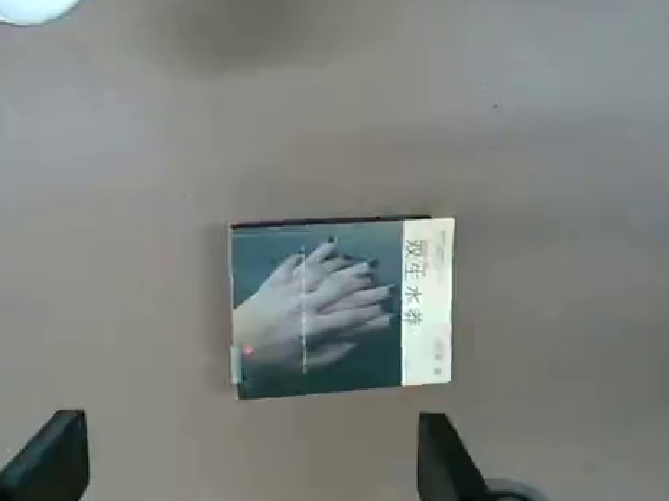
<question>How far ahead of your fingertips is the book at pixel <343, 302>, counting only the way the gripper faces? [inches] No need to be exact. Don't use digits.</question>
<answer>fourteen inches</answer>
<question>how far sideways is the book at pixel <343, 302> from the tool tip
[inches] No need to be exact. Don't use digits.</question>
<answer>two inches right</answer>
